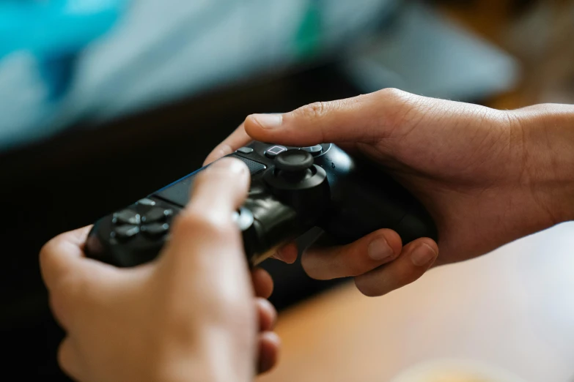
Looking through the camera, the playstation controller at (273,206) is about 16.9 in away.
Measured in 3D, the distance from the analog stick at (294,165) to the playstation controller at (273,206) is 0.9 in.
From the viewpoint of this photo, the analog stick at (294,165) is 17.3 in away.
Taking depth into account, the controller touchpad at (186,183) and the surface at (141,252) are 1.9 in apart.
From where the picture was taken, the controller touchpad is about 17.0 in away.
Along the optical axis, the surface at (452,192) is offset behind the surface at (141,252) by 5.5 in.
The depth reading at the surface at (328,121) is 18.9 in.
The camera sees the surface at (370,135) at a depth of 19.5 in.
